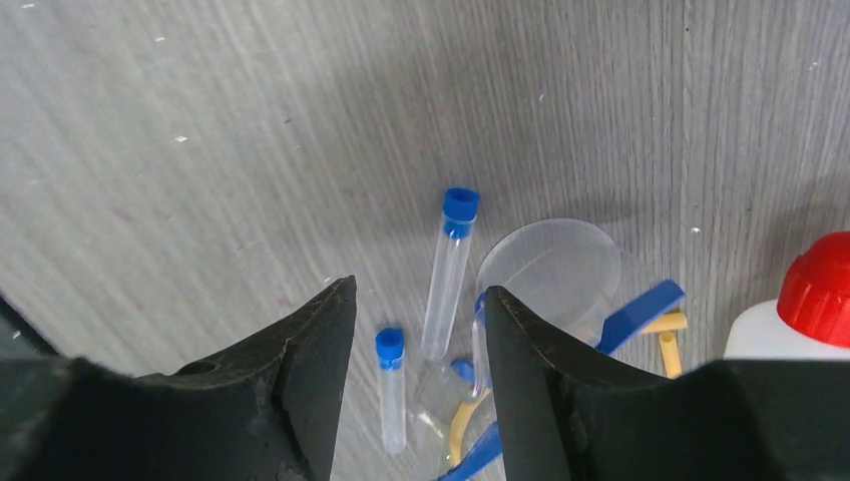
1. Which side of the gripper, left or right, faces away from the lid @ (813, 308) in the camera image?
left
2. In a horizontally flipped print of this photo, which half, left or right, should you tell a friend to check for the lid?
left
